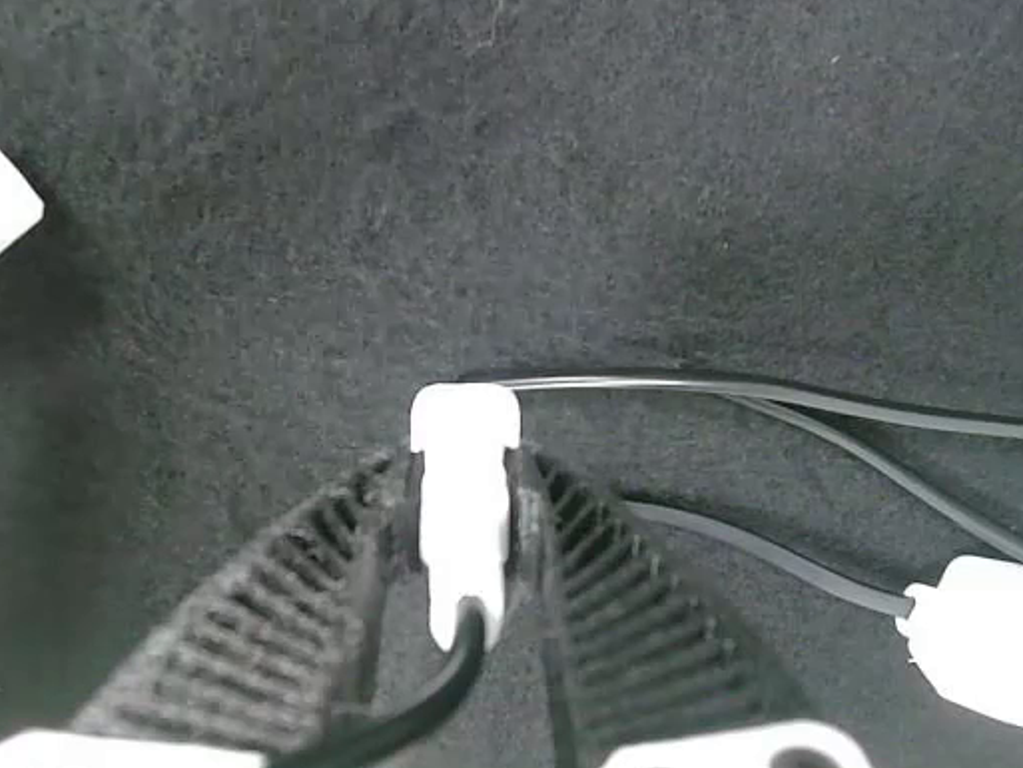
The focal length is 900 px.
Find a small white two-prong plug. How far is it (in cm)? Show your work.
Pixel: (465, 513)
Opposite edges: (465, 384), (465, 597)
Size in the image = 597 − 384 = 213 px
True size ≈ 3.1 cm
Depth = focal length × true size ÷ size in the image = 900 × 3.1 ÷ 213 = 13.1 cm
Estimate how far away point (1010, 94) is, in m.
0.173
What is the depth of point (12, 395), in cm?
19.9
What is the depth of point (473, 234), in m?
0.184
